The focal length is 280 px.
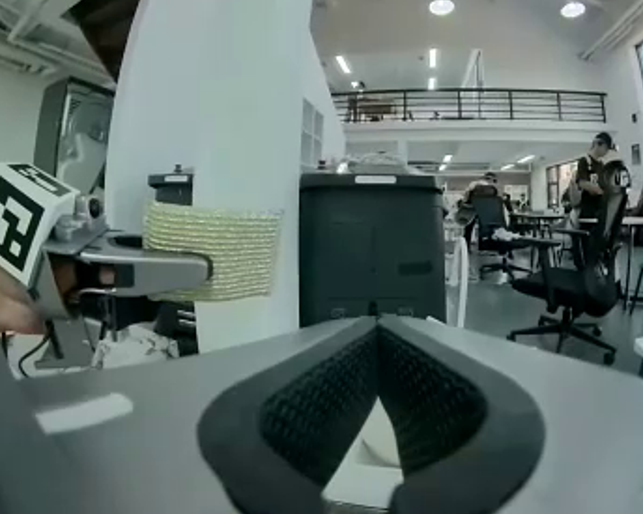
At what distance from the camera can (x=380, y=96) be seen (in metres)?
5.446

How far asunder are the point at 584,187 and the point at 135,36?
360.7cm

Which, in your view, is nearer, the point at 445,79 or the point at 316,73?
the point at 316,73

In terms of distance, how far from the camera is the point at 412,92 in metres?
5.186

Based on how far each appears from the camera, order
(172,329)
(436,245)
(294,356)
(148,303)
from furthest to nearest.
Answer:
(172,329) → (436,245) → (148,303) → (294,356)

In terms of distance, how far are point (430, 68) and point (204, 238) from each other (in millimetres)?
6678

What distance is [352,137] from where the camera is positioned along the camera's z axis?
18.508 feet

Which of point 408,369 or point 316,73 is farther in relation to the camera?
point 316,73

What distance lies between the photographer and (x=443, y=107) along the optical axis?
5.103 m

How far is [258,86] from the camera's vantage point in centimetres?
63.2

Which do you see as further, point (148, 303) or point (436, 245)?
point (436, 245)

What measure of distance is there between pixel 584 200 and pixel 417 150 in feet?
13.809

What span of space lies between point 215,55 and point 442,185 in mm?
807

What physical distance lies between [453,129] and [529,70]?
7.466 ft

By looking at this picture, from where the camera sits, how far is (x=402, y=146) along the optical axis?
5521mm

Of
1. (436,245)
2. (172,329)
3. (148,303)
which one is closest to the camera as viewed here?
(148,303)

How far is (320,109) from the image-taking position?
2835mm

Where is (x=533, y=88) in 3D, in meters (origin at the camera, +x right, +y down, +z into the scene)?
(4.474, -3.395, 4.148)

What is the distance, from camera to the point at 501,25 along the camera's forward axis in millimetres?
3803

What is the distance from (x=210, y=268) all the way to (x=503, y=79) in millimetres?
6691

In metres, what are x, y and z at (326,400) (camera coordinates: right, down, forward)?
(0.000, 0.044, 0.087)

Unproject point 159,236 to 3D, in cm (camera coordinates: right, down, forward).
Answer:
(-13.6, -1.2, 23.2)

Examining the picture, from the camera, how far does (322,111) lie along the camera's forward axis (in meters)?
2.873
